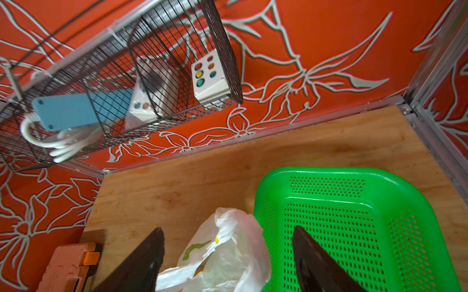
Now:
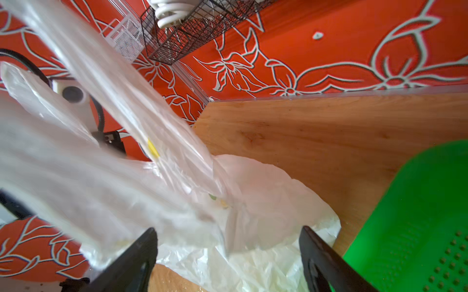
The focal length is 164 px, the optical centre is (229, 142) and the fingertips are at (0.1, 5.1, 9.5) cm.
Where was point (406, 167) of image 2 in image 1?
[259, 186]
